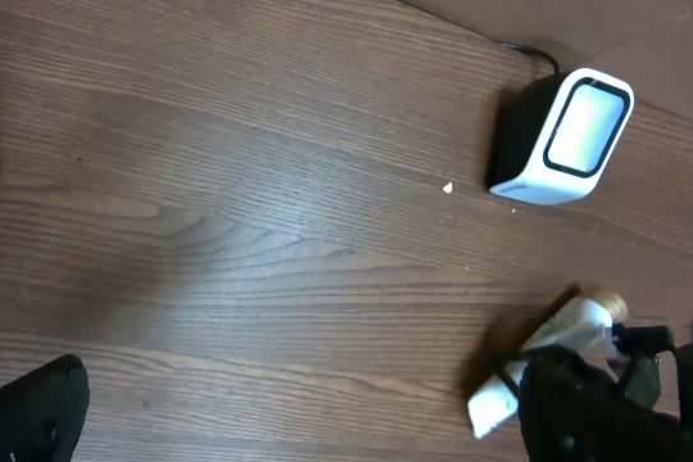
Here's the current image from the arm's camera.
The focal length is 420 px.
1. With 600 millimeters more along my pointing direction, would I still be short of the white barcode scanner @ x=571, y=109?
nope
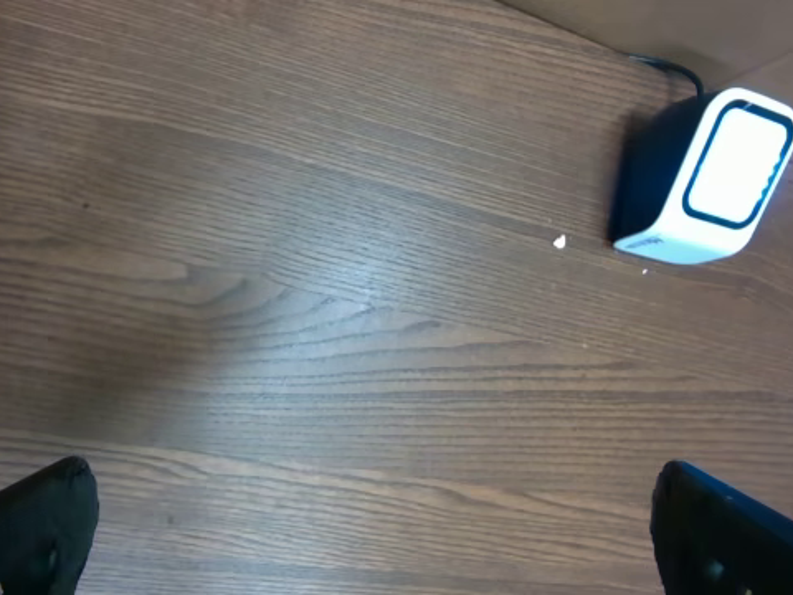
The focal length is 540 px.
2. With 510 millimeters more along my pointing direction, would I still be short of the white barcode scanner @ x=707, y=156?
nope
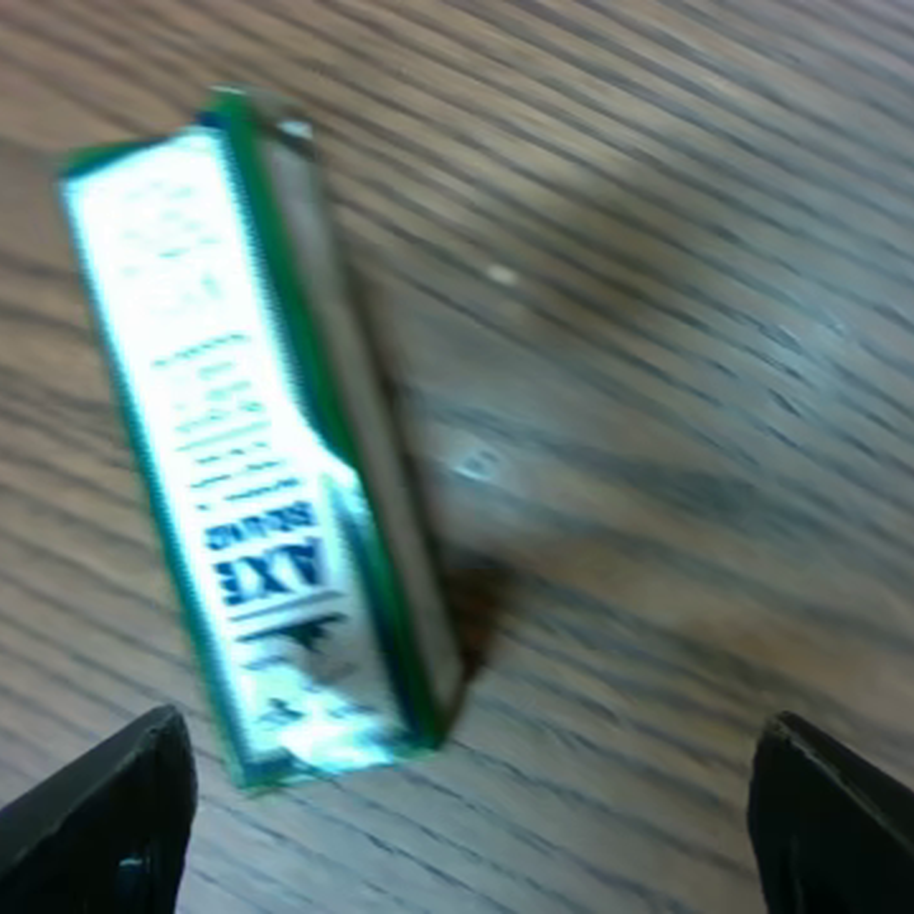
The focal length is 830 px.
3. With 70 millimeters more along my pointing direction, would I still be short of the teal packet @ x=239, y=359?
nope
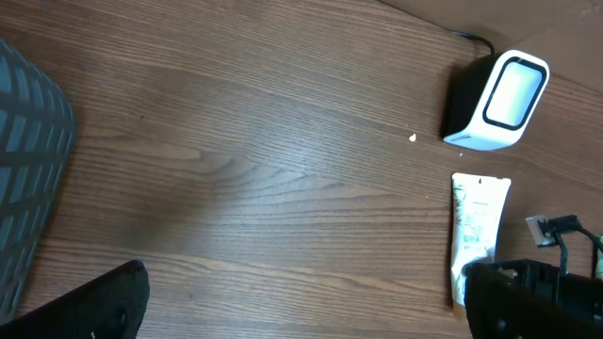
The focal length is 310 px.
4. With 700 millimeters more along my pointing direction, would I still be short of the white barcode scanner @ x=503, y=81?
nope
